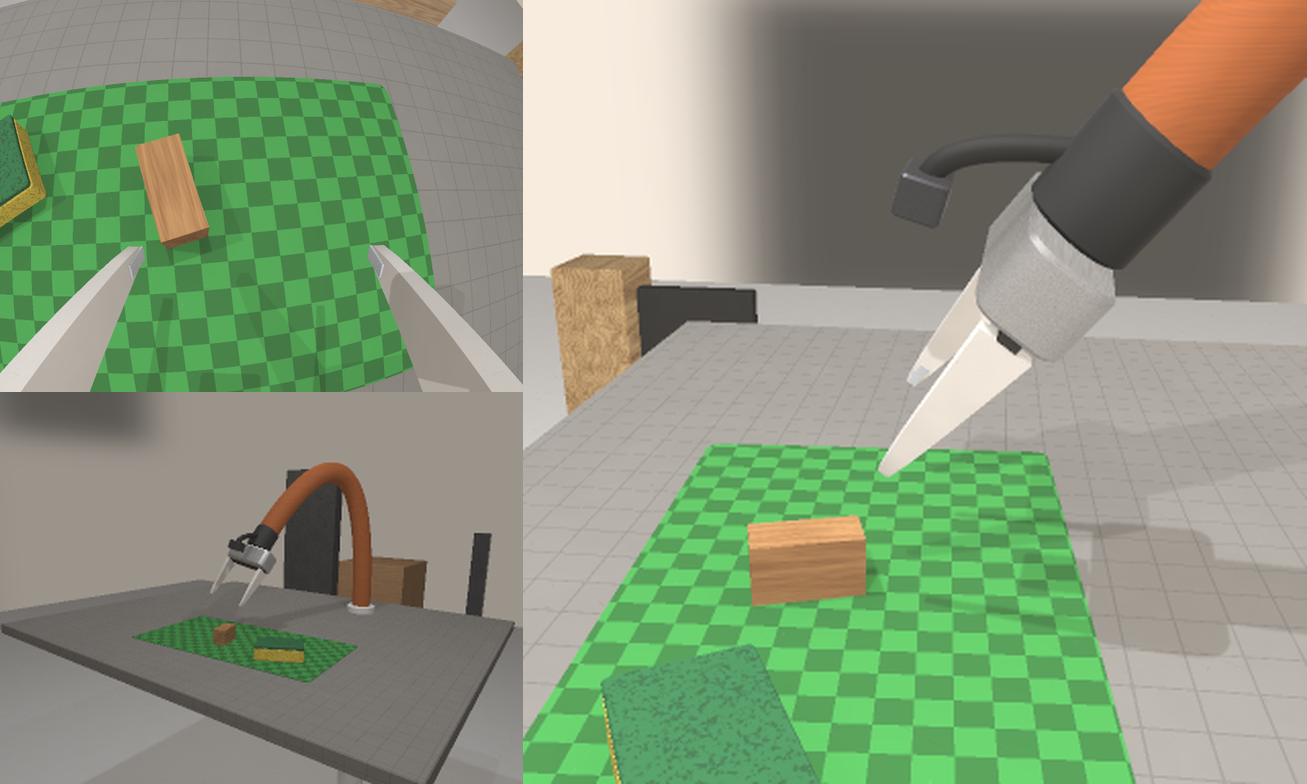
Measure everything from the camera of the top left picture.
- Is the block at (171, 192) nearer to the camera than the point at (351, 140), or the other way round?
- The block at (171, 192) is closest.
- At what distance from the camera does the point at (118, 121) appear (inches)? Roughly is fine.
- I'd estimate 9 inches.
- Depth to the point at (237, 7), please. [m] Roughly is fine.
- That's 0.29 metres.
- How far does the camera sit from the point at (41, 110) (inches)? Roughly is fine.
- Estimated at 8 inches.
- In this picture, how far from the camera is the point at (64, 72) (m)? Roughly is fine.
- Estimated at 0.23 metres.
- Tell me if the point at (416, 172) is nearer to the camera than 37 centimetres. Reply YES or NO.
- YES
